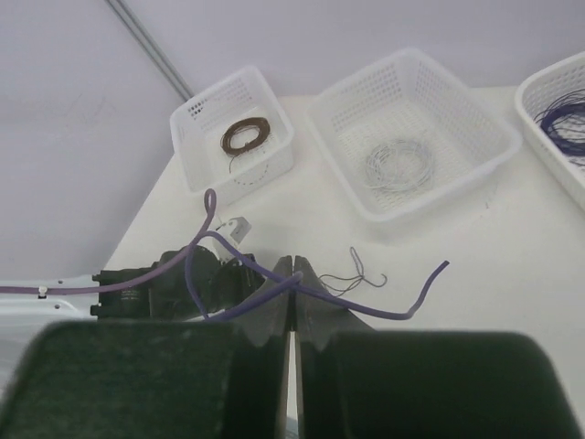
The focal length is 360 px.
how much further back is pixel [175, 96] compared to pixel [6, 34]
Something like 0.391 metres.
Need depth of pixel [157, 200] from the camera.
I'd say 0.935 metres.
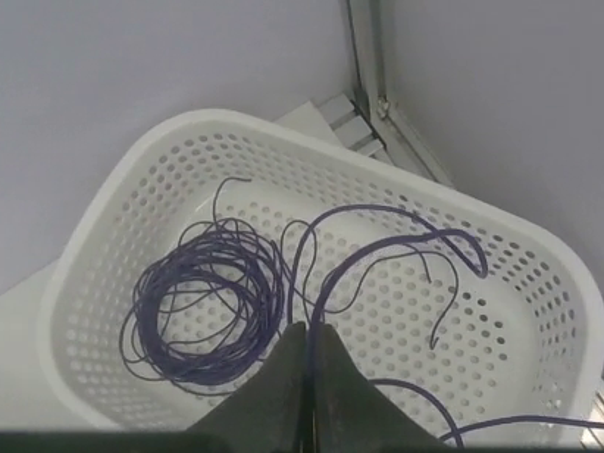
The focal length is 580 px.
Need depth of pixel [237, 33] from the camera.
I'd say 0.436 metres.
